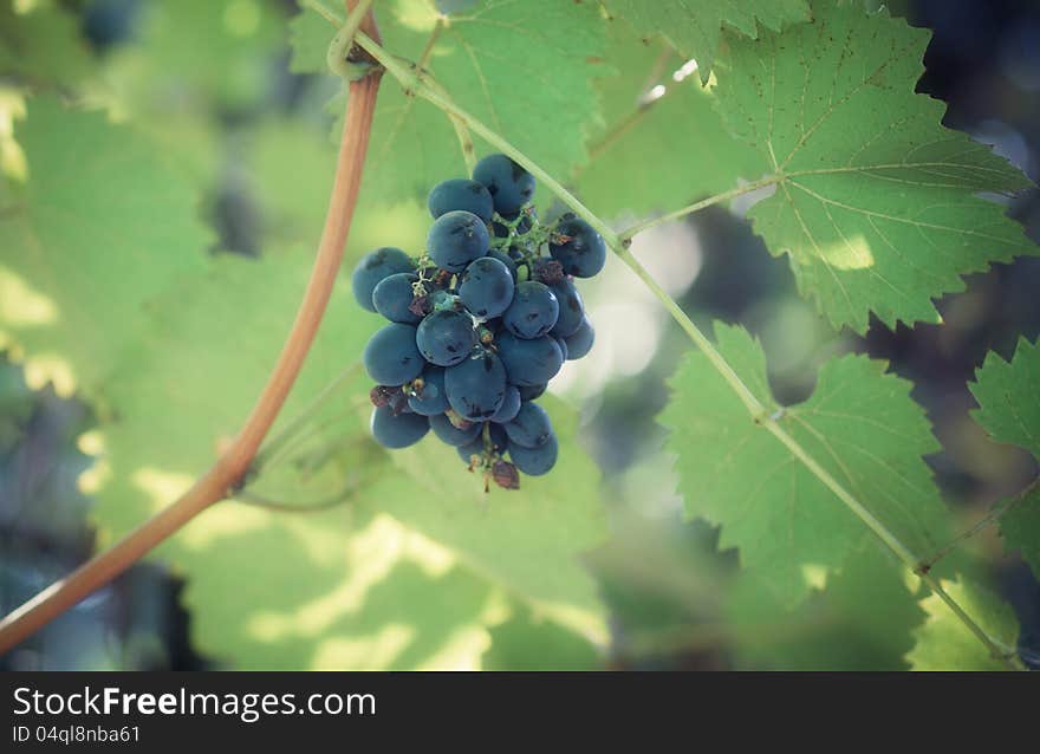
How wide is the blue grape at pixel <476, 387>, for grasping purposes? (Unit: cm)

Measured across, the blue grape at pixel <476, 387> comes to 1.6 centimetres.

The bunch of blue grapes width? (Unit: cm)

Width-wise, the bunch of blue grapes comes in at 6.0 centimetres.

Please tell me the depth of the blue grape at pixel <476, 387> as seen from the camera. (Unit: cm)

The blue grape at pixel <476, 387> is at a depth of 27.4 centimetres.

